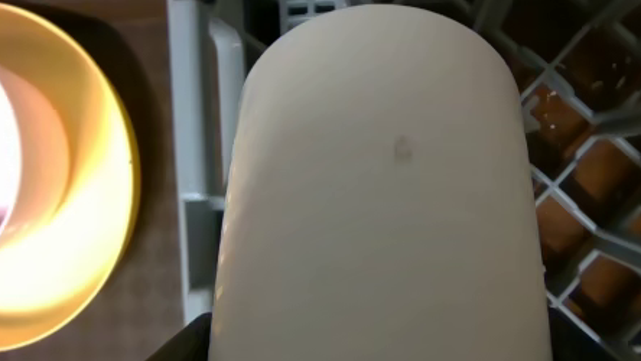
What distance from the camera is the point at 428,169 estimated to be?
7.9cm

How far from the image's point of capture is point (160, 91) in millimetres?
265

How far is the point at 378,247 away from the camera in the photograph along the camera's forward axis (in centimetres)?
7.4

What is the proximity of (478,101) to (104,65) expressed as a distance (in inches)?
9.56

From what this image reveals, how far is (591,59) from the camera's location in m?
0.208

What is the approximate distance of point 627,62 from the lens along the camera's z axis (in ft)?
0.664

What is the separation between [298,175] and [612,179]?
196 mm

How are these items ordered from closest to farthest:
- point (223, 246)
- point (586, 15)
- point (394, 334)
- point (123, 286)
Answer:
point (394, 334) < point (223, 246) < point (586, 15) < point (123, 286)

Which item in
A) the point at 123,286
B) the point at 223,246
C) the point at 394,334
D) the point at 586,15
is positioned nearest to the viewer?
the point at 394,334

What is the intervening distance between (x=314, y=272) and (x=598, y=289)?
20.2cm

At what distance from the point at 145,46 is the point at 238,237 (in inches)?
8.46

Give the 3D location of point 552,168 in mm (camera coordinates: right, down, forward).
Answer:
(110, -6, 212)

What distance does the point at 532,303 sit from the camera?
7.7cm

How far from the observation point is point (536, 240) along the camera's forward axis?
87mm

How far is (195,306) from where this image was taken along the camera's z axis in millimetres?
158

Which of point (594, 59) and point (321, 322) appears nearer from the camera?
point (321, 322)

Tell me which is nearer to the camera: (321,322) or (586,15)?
(321,322)

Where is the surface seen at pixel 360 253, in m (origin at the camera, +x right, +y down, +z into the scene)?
(0.006, 0.012, 0.074)

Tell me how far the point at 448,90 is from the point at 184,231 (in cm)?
10.6

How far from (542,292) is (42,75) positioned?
11.08 inches

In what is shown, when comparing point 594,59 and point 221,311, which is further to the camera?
point 594,59

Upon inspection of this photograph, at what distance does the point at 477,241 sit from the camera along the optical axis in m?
0.076

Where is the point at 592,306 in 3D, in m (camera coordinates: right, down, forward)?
(0.135, 0.063, 0.218)
